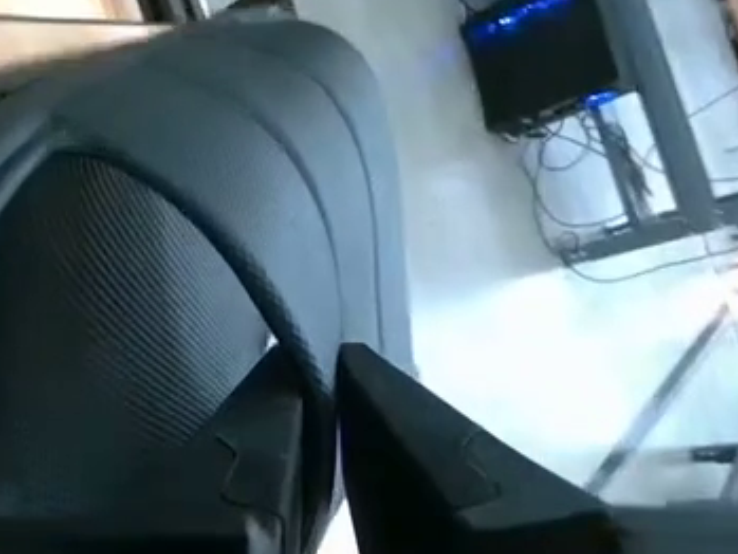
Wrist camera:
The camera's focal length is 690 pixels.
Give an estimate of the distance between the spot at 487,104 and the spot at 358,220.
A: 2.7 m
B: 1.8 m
A
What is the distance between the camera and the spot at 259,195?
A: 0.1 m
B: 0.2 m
A
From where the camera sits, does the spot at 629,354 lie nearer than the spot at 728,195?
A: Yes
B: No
B
